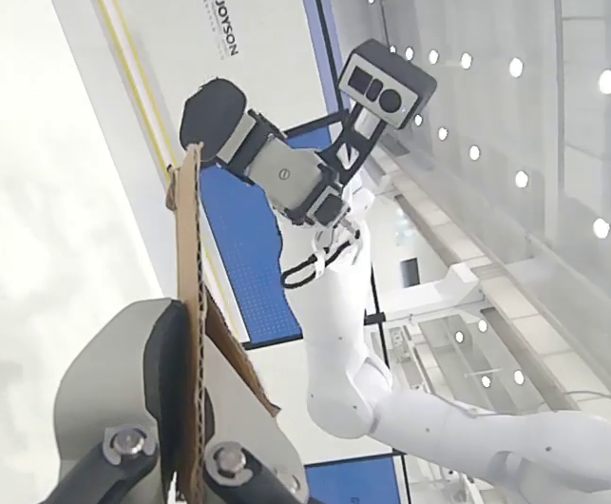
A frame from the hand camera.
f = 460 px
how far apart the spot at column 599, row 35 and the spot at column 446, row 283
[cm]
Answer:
291.0 centimeters
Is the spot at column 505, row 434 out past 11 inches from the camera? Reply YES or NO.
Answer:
YES
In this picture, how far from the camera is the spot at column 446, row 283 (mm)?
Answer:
6525 millimeters
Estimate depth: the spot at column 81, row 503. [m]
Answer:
0.064 meters
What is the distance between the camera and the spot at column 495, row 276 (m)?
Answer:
6.368 meters
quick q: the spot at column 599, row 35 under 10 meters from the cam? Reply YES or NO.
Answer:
YES
